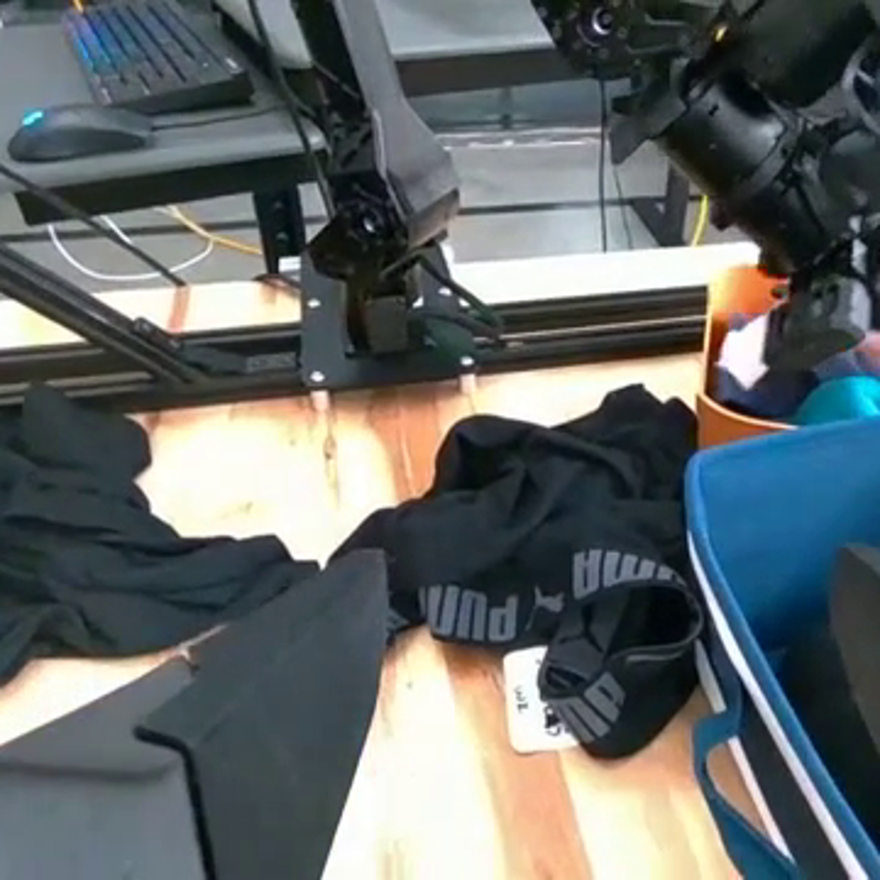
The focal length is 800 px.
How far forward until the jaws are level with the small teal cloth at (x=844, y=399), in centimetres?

35.4 centimetres

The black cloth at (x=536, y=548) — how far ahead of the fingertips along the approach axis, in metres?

0.267 metres

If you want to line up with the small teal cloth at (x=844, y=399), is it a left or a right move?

right

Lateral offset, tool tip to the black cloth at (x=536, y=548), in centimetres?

left by 1.8 centimetres

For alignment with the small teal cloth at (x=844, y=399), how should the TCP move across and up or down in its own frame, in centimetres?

right by 16.4 centimetres, then down by 8.7 centimetres

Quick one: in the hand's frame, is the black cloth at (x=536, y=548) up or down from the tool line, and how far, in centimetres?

down by 14.0 centimetres

